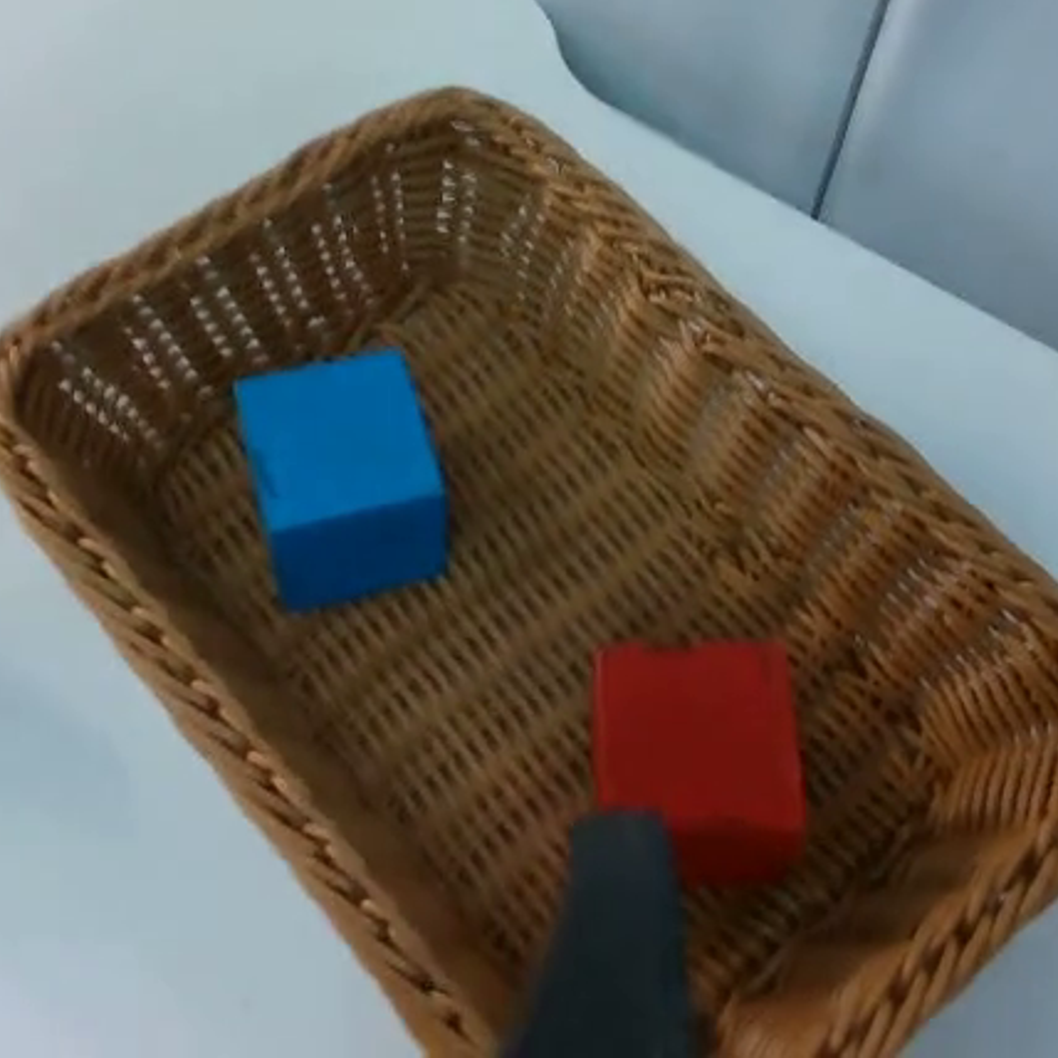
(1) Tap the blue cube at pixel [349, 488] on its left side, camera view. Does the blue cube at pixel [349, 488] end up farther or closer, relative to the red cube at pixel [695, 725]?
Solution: closer
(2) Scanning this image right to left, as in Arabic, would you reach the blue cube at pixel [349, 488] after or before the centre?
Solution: after
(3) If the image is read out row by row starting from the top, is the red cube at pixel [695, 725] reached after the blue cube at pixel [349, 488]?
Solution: yes
